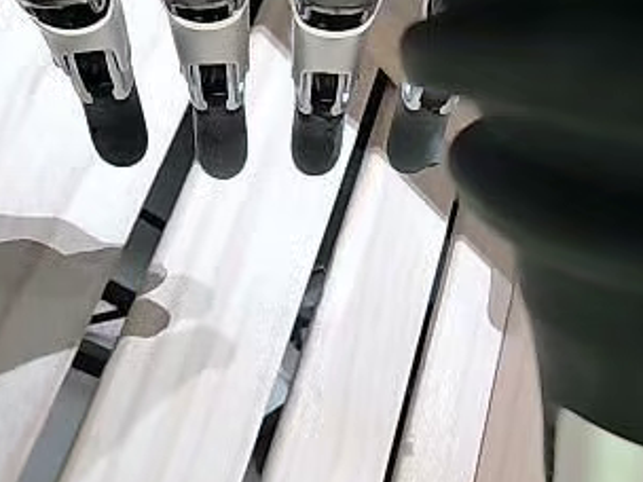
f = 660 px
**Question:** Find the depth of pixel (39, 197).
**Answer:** 0.187 m

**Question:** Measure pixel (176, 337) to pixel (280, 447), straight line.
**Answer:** 0.059 m

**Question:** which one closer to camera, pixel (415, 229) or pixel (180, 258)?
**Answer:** Pixel (180, 258)

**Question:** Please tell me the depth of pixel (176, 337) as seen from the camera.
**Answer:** 0.213 m

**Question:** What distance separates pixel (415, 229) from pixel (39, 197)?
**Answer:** 0.172 m

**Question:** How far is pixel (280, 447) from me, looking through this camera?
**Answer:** 0.235 m

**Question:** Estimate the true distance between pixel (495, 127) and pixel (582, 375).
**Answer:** 0.028 m

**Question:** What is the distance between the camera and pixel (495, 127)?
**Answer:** 0.066 m

